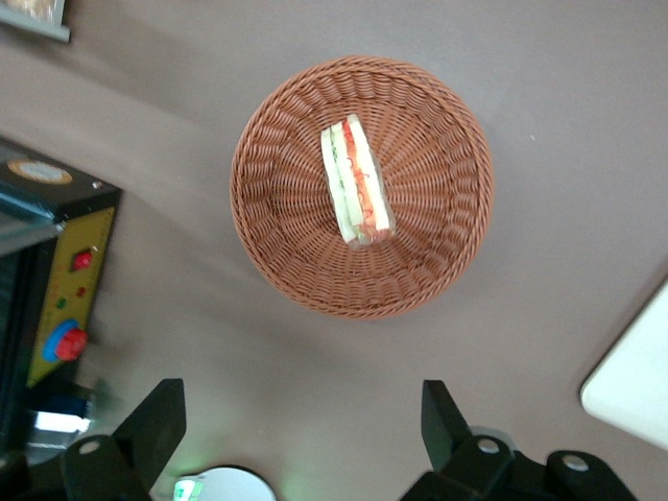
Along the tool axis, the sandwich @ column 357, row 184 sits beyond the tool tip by 258mm.
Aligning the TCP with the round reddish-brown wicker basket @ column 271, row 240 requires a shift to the left.
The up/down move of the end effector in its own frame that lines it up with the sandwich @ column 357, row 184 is 82mm up.
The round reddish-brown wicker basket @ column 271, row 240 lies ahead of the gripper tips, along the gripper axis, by 348mm.
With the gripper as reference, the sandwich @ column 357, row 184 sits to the right.
